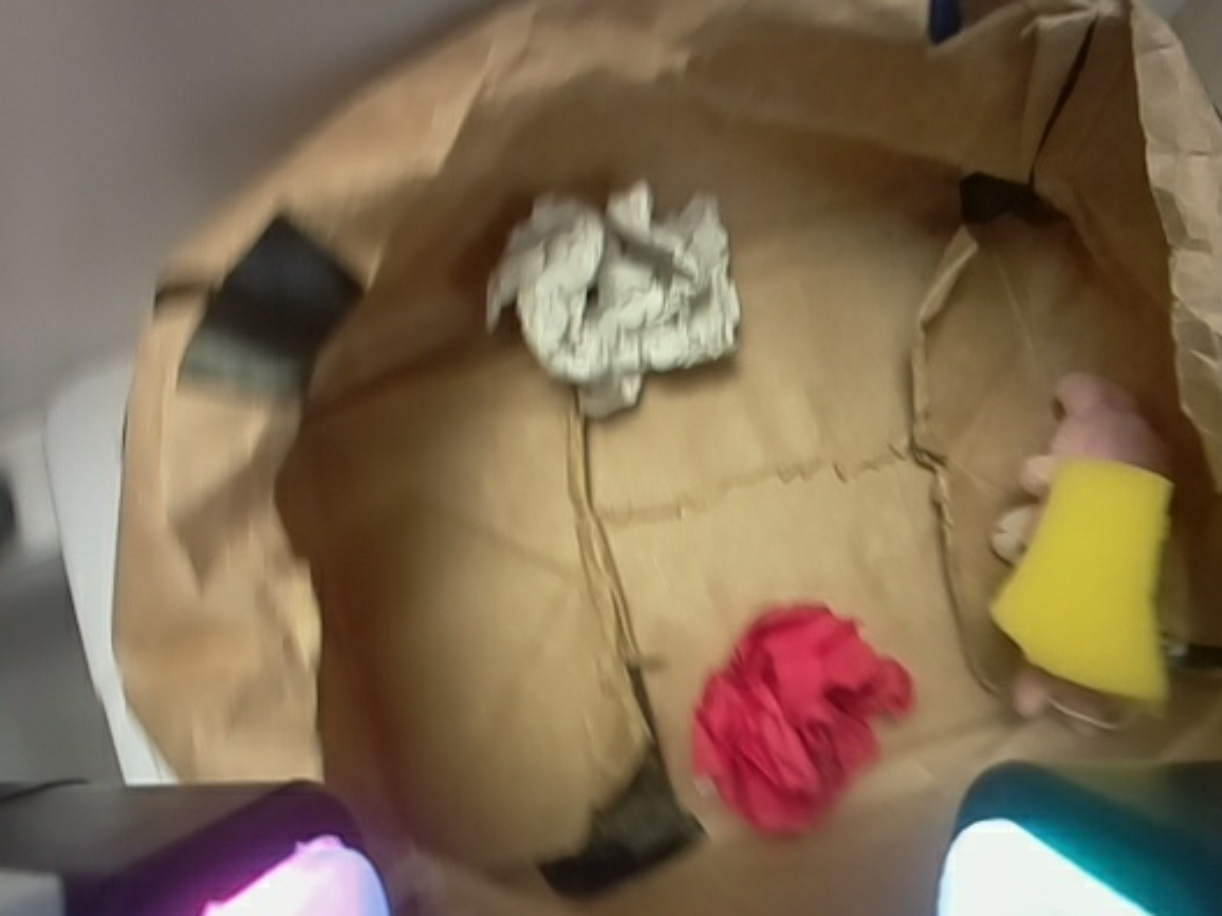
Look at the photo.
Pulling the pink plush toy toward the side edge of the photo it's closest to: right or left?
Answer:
right
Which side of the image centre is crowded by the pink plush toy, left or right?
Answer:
right
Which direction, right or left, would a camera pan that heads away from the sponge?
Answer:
left
